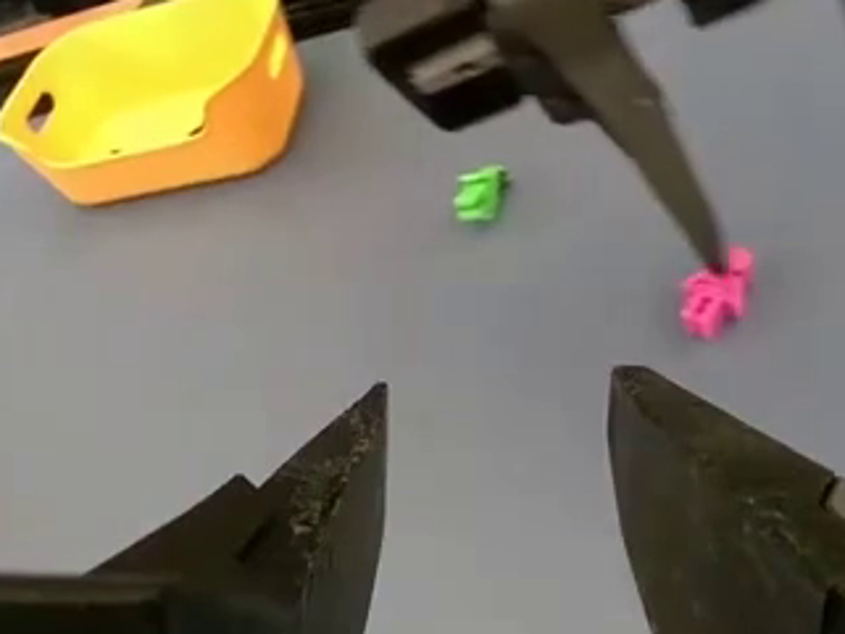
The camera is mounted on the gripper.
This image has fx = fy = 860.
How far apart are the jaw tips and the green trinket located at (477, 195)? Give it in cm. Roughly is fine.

24

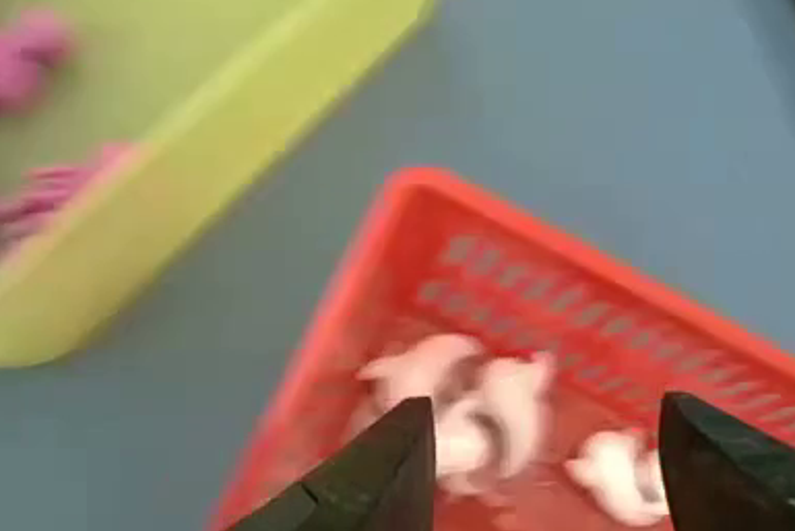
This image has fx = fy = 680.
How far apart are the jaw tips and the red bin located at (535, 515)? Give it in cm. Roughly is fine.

8

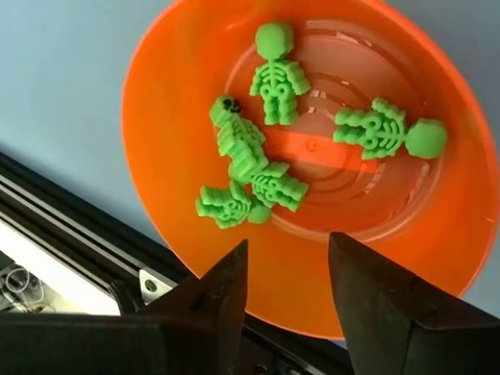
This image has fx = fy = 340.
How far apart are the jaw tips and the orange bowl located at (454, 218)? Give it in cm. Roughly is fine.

5

